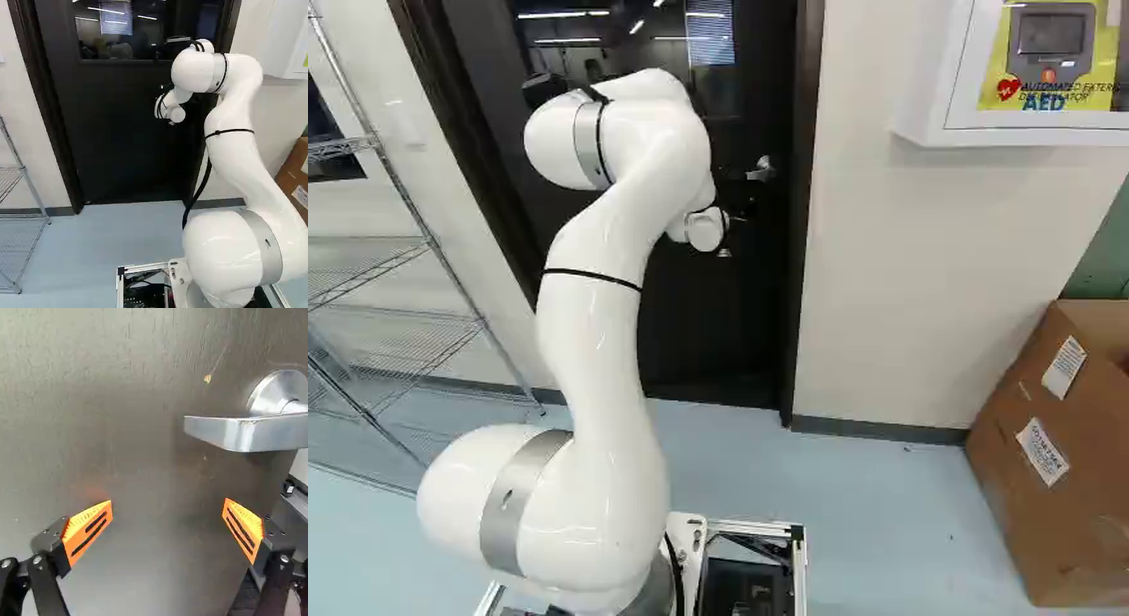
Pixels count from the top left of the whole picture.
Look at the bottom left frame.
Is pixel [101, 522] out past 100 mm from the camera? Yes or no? Yes
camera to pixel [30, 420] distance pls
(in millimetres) The camera is 192 mm from pixel [30, 420].
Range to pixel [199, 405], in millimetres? Around 206 mm.
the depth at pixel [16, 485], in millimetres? It's roughly 210 mm from the lens.
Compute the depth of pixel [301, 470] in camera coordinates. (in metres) Maybe 0.555 m.
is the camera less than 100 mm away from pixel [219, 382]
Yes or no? No
